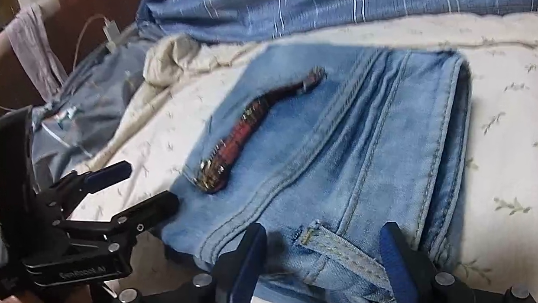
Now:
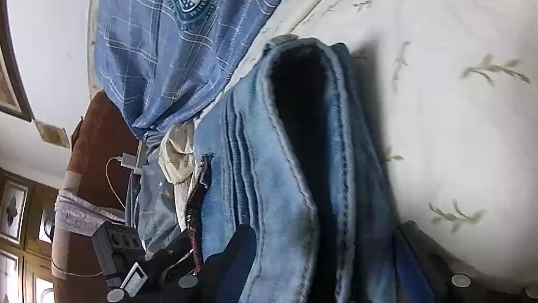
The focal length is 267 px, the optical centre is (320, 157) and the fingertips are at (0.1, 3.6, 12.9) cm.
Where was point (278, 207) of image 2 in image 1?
[398, 145]
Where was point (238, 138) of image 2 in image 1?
[384, 81]
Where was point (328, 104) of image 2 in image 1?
[459, 109]
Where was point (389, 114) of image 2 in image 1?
[476, 141]
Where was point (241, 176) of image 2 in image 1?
[368, 107]
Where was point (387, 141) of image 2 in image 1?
[470, 155]
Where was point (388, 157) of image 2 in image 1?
[469, 164]
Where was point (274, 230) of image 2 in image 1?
[385, 163]
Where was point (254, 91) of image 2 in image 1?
[439, 64]
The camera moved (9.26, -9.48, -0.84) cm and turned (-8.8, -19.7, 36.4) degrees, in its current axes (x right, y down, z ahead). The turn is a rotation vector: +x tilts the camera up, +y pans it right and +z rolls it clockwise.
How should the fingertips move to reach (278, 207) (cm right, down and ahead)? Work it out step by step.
In image 1: (398, 145)
Lens distortion: small
Corrected for the turn = (398, 145) rotated by (8.8, 19.7, -36.4) degrees = (468, 14)
Disparity in y = 14 − 207 = -193 px
Pixels from centre = 14 − 157 = -143 px
Depth = (focal length × move down − pixels from centre × move ahead) ÷ disparity = (267 × (-9.48) − (-143) × (-0.84)) ÷ (-193) = (-2531.16 − 120.12) ÷ (-193) = -2651.28 ÷ (-193) = 13.7 cm
Right of the camera = (x − centre x) × depth ÷ focal length = (278 − 320) × 13.7 ÷ 267 = -2.2 cm
Down from the camera = (y − centre y) × depth ÷ focal length = (207 − 157) × 13.7 ÷ 267 = 2.6 cm
Offset = (right, down, depth) − fingertips = (-2.2, 2.6, 13.7) − (0.1, 3.6, 12.9) = (-2.3, -1.0, 0.8) cm
Between the fingers? maybe
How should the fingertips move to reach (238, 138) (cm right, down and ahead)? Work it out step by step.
In image 1: (384, 81)
Lens distortion: small
Corrected for the turn = (384, 81) rotated by (8.8, 19.7, -36.4) degrees = (408, -36)
Disparity in y = -36 − 138 = -174 px
Pixels from centre = -36 − 157 = -193 px
Depth = (focal length × move down − pixels from centre × move ahead) ÷ disparity = (267 × (-9.48) − (-193) × (-0.84)) ÷ (-174) = (-2531.16 − 162.12) ÷ (-174) = -2693.28 ÷ (-174) = 15.5 cm
Right of the camera ≈ -5.0 cm
Down from the camera ≈ -1.1 cm
Offset = (right, down, depth) − fingertips = (-5.0, -1.1, 15.5) − (0.1, 3.6, 12.9) = (-5.1, -4.7, 2.6) cm
Between the fingers? no
